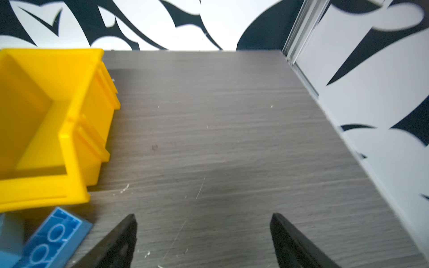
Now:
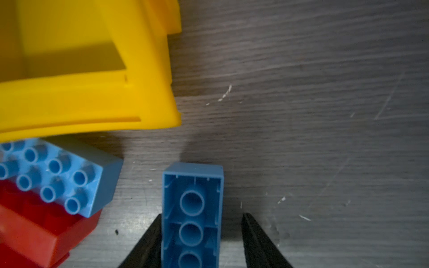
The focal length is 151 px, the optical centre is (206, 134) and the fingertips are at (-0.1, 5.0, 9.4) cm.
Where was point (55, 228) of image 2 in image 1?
out of view
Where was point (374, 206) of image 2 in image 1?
[200, 252]
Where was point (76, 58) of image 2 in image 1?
[45, 171]
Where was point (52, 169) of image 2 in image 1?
out of view
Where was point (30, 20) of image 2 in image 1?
[30, 154]
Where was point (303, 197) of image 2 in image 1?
[160, 251]
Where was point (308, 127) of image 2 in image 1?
[165, 204]
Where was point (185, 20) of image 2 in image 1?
[112, 156]
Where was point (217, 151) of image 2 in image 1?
[112, 223]
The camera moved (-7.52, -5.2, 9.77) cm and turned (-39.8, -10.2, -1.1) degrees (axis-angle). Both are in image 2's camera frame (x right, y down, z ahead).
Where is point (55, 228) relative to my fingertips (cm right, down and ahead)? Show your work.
Match in image 1: out of view, so can't triangulate
Depth ≈ 8.4 cm
Right of the camera ≈ -8.5 cm
Down from the camera ≈ 4.9 cm
From the fingertips = (right, down, depth) − fingertips = (-8.5, 4.9, 8.4) − (-0.1, 5.0, 9.4) = (-8.4, -0.1, -1.0) cm
Would closing now pinch that exact spot? no
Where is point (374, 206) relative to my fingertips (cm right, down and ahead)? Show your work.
Match in image 1: (200, 252)
Lens distortion: small
With the camera's turn undone = (200, 252) rotated by (39.8, 10.2, 1.1) degrees = (226, 130)
Disparity in x = 226 − 374 = -148 px
Pixels from centre = 226 − 206 = 20 px
Depth = (focal length × move right − pixels from centre × move ahead) / disparity = (151 × (-7.52) − 20 × 9.77) / (-148) = (-1135.52 − 195.4) / (-148) = -1330.92 / (-148) = 9.0 cm
Right of the camera ≈ 10.1 cm
Down from the camera ≈ 4.0 cm
From the fingertips = (right, down, depth) − fingertips = (10.1, 4.0, 9.0) − (-0.1, 5.0, 9.4) = (10.2, -1.0, -0.4) cm
Would closing now pinch that exact spot? no
